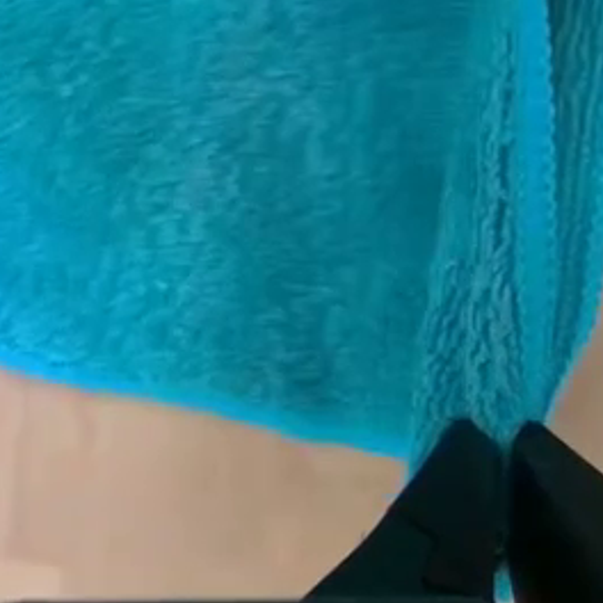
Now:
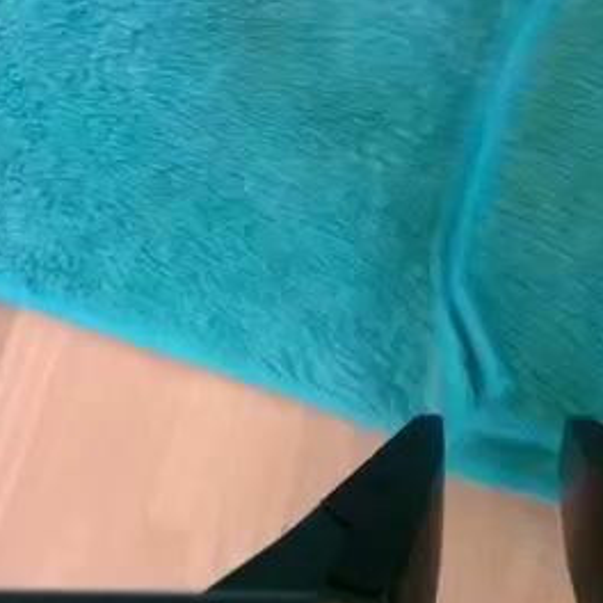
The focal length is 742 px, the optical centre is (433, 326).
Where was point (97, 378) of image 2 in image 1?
out of view
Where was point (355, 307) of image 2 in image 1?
[54, 256]
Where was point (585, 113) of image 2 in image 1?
[299, 11]
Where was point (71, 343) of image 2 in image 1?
out of view
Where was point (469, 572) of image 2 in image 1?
[211, 540]
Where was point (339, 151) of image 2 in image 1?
[20, 79]
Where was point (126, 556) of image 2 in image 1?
out of view
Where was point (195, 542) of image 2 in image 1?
out of view
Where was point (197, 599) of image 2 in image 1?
on the gripper
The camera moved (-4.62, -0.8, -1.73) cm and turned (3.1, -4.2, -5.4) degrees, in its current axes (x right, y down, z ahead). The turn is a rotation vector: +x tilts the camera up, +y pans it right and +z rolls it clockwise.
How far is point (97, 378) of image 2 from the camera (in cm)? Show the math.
Same point in image 1: out of view, so can't triangulate
Estimated depth ≈ 17.6 cm
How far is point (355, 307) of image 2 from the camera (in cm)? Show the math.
Same point in image 1: (54, 256)
Lens distortion: small
Without the rotation = (54, 256) rotated by (-3.1, 4.2, 5.4) degrees = (128, 266)
Parallax in x = 128 - 355 = -227 px
Pixels from centre = 128 - 433 = -305 px
Depth = (focal length × move right - pixels from centre × move ahead) / parallax = (742 × (-4.62) - (-305) × (-1.73)) / (-227) = (-3428.04 - 527.65) / (-227) = -3955.69 / (-227) = 17.4 cm
